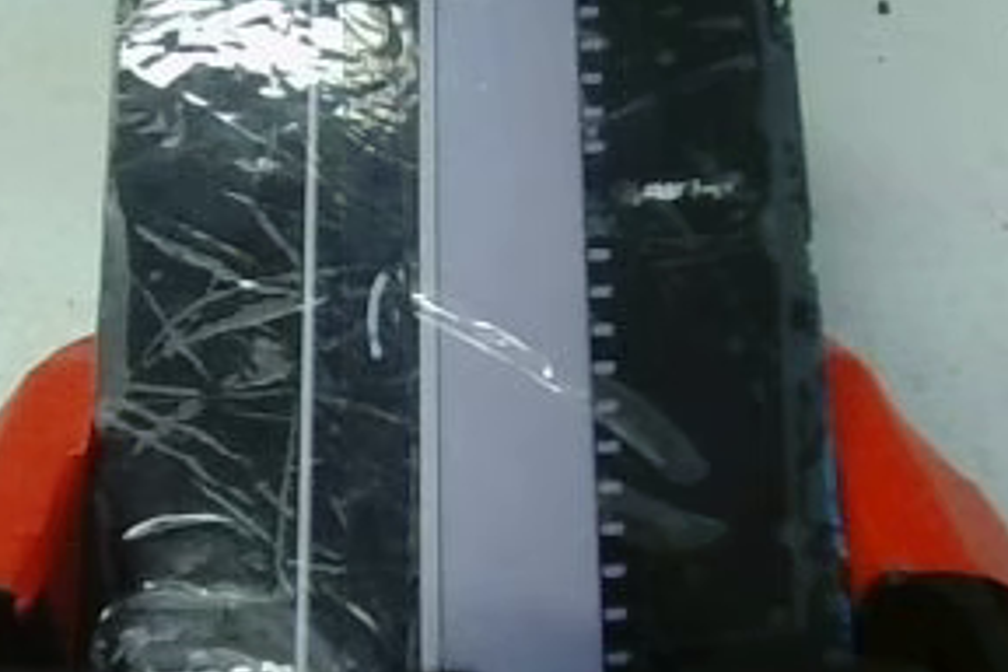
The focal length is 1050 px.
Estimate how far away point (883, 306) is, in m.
0.13
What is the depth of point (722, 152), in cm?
9.8
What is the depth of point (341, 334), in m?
0.10
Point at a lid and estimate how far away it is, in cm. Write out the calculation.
Position in the image: (446, 197)
Endpoints: (105, 248), (799, 180)
Size in the image = sqrt((799 - 105)^2 + (248 - 180)^2) = 697 px
Actual size: about 6.6 cm
Distance = focal length * actual size / size in the image = 1050 * 6.6 / 697 = 9.9 cm
